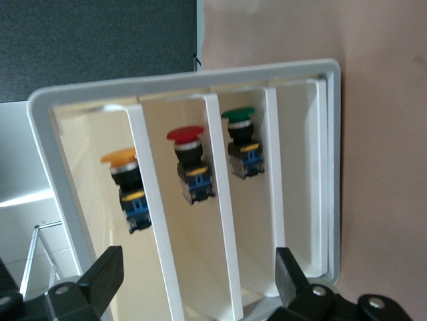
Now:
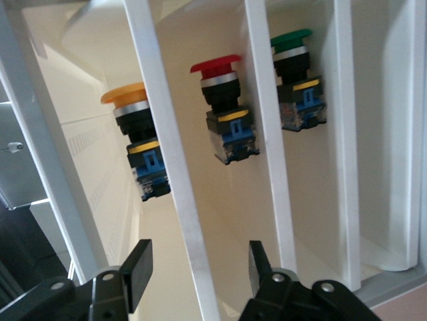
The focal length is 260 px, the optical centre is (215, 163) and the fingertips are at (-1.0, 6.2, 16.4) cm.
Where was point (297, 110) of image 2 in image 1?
[243, 164]
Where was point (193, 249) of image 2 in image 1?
[166, 268]
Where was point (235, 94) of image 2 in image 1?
[199, 155]
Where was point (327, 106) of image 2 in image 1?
[265, 161]
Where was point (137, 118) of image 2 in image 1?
[128, 175]
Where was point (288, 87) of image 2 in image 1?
[237, 148]
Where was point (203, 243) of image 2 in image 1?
[173, 264]
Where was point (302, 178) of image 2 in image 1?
[248, 208]
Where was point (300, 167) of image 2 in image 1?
[247, 200]
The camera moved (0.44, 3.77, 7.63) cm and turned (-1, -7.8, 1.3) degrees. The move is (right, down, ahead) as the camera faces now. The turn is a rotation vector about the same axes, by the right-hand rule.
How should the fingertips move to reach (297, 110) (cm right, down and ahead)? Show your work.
In image 1: (243, 164)
Lens distortion: small
Without the rotation = (243, 164) rotated by (1, 7.8, -1.3) degrees = (280, 158)
Shift in y = 158 - 110 = 48 px
Pixels from centre = 158 - 163 = -5 px
Depth = (focal length × move down - pixels from centre × move ahead) / shift = (260 × 3.77 - (-5) × 7.63) / 48 = (980.2 - (-38.15)) / 48 = 1018.35 / 48 = 21.2 cm
Right of the camera = (x - centre x) × depth / focal length = (297 - 215) × 21.2 / 260 = 6.7 cm
Down from the camera = (y - centre y) × depth / focal length = (110 - 163) × 21.2 / 260 = -4.3 cm
From the fingertips = (right, down, depth) - fingertips = (6.7, -4.3, 21.2) - (-1.0, 6.2, 16.4) = (7.7, -10.5, 4.8) cm
Between the fingers? no
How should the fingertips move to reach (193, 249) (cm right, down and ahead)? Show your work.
In image 1: (166, 268)
Lens distortion: small
Without the rotation = (166, 268) rotated by (1, 7.8, -1.3) degrees = (204, 262)
Shift in y = 262 - 249 = 13 px
Pixels from centre = 262 - 163 = 99 px
Depth = (focal length × move down - pixels from centre × move ahead) / shift = (260 × 3.77 - 99 × 7.63) / 13 = (980.2 - 755.37) / 13 = 224.83 / 13 = 17.3 cm
Right of the camera = (x - centre x) × depth / focal length = (193 - 215) × 17.3 / 260 = -1.5 cm
Down from the camera = (y - centre y) × depth / focal length = (249 - 163) × 17.3 / 260 = 5.7 cm
From the fingertips = (right, down, depth) - fingertips = (-1.5, 5.7, 17.3) - (-1.0, 6.2, 16.4) = (-0.5, -0.5, 0.9) cm
Between the fingers? maybe
